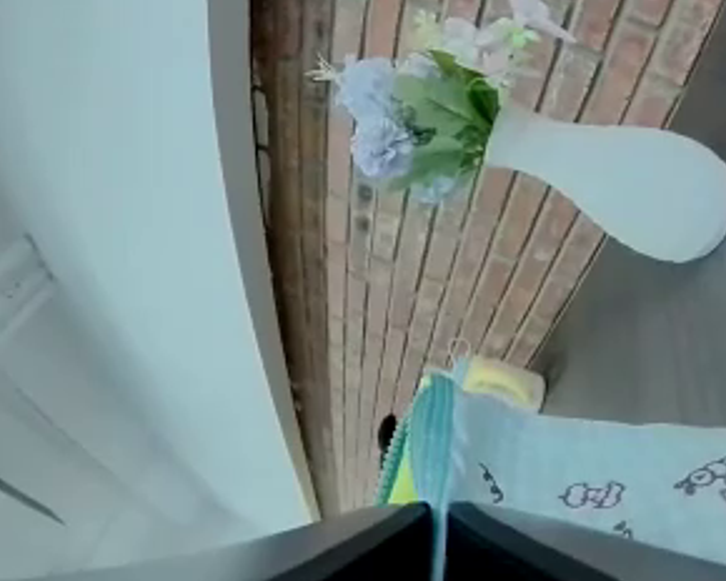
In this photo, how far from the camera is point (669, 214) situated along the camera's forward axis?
221mm

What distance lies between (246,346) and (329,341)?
0.762 feet

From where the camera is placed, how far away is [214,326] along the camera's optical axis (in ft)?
3.538

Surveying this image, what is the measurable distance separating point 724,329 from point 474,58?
9.77 inches

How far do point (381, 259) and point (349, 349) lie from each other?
0.367m

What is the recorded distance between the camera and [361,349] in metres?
1.049

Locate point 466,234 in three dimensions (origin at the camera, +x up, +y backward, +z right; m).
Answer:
(0.106, -0.675, 0.188)

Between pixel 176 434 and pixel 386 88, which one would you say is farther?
pixel 176 434

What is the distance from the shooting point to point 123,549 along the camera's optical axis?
301.1 centimetres

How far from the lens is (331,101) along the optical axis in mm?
646

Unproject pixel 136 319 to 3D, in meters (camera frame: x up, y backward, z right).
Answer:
(-0.096, -1.350, -0.842)

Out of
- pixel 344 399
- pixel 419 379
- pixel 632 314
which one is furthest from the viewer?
pixel 344 399

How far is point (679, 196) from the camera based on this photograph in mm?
211

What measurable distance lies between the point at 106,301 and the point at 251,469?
118.9cm

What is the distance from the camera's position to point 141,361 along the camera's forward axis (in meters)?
1.652

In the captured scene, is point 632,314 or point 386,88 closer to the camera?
point 386,88

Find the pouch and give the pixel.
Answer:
(704, 507)

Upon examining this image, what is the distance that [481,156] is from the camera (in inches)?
11.24
